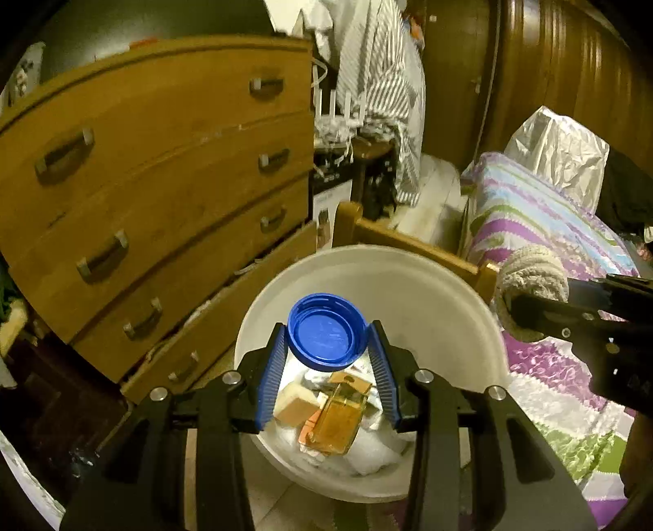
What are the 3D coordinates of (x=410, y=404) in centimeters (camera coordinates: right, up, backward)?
(2.3, -3.8, -6.1)

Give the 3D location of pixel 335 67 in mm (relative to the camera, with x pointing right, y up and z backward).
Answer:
(31, 962, -895)

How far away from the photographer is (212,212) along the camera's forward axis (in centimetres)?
44.9

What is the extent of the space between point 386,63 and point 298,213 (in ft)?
2.817

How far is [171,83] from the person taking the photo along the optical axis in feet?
0.804

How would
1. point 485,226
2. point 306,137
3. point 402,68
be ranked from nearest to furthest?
point 485,226, point 306,137, point 402,68

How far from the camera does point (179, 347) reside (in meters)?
0.482

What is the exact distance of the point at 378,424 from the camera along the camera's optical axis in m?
0.274

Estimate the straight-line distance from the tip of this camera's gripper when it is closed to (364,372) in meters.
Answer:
0.220

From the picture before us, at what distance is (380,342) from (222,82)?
48.0 cm

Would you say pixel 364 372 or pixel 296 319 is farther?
pixel 364 372

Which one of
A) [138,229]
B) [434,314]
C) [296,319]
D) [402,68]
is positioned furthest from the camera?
[402,68]

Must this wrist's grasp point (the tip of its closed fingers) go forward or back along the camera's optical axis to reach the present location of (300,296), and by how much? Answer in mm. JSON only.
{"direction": "forward", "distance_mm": 125}

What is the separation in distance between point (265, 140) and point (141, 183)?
28.6 cm

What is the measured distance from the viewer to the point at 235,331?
0.663 meters

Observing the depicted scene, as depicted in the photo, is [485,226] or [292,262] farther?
[292,262]

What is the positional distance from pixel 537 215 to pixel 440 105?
1.993 meters

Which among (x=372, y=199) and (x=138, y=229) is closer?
(x=138, y=229)

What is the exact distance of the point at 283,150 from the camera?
53.9 centimetres

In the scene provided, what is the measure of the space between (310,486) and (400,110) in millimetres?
1277

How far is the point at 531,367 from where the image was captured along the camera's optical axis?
182mm

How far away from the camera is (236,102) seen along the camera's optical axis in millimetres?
374

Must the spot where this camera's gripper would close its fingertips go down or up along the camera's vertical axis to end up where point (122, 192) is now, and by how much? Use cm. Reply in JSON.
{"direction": "up", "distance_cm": 15.3}

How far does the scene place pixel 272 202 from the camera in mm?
615

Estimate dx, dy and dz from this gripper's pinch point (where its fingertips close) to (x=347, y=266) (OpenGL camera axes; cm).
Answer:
(2.1, 4.1, -13.9)

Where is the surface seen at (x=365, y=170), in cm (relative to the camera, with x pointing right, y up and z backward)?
(14.5, 39.8, -92.1)

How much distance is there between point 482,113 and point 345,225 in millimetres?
2358
